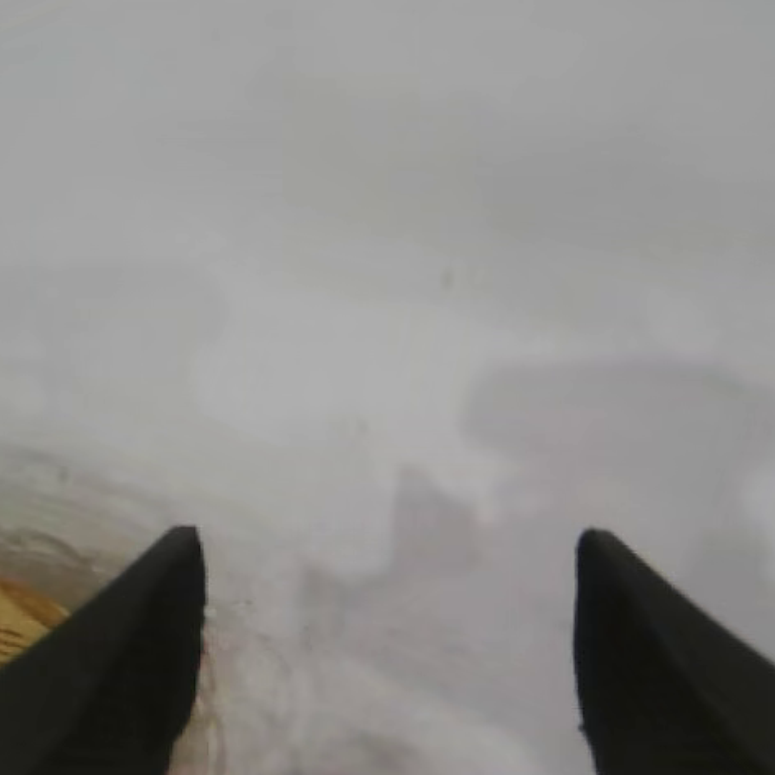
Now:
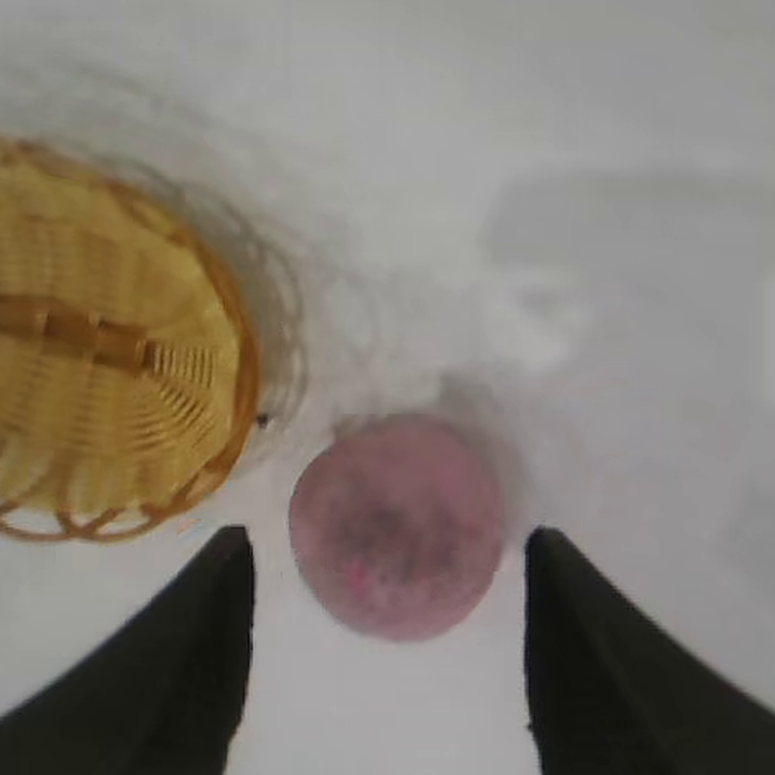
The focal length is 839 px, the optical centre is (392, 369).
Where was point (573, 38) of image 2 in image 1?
[445, 384]
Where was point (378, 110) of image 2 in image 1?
[272, 466]
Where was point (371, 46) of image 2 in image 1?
[260, 407]
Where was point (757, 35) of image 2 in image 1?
[611, 367]
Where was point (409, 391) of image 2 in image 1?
[333, 759]
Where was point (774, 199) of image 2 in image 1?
[660, 519]
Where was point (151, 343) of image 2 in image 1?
hidden
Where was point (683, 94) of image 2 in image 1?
[554, 426]
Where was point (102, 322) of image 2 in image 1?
hidden
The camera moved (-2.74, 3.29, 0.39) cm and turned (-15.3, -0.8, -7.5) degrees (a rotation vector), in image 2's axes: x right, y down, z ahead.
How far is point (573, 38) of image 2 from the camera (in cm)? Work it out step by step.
Same point in image 1: (445, 384)
Lens distortion: small
Corrected for the turn = (445, 384) rotated by (15.3, 0.8, 7.5) degrees = (471, 164)
Shift in y = 164 - 38 = 126 px
Pixels from centre = 164 - 369 = -205 px
Depth = (focal length * move down - pixels from centre * move ahead) / shift = (839 * 3.29 - (-205) * 0.39) / 126 = (2760.31 - (-79.95)) / 126 = 2840.26 / 126 = 22.5 cm
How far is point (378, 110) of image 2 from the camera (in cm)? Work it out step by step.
Same point in image 1: (272, 466)
Lens distortion: small
Corrected for the turn = (272, 466) rotated by (15.3, 0.8, 7.5) degrees = (286, 225)
Shift in y = 225 - 110 = 115 px
Pixels from centre = 225 - 369 = -144 px
Depth = (focal length * move down - pixels from centre * move ahead) / shift = (839 * 3.29 - (-144) * 0.39) / 115 = (2760.31 - (-56.16)) / 115 = 2816.47 / 115 = 24.5 cm
